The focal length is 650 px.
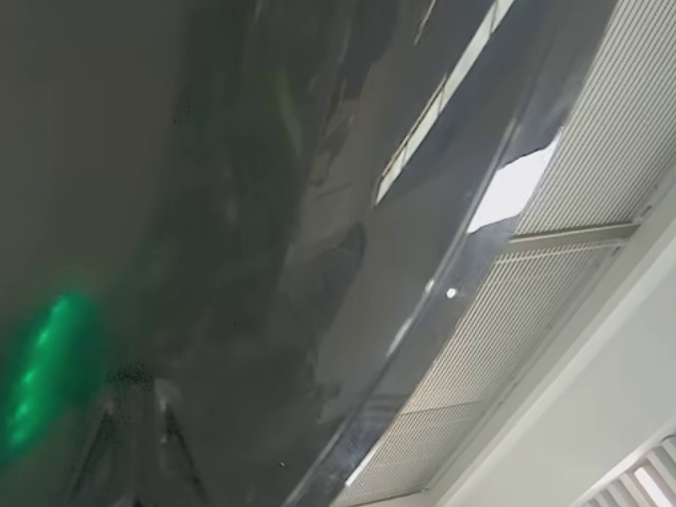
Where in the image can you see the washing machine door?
[31, 93]

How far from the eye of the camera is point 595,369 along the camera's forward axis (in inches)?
99.57

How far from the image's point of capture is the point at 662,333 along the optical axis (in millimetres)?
2364

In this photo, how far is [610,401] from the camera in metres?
2.477

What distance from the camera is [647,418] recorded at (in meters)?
2.361

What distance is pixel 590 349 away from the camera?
2555 mm
